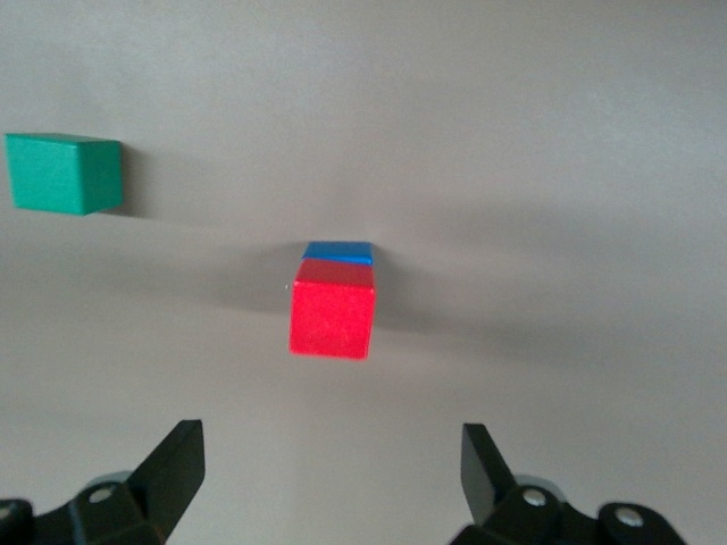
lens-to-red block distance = 10.7 inches
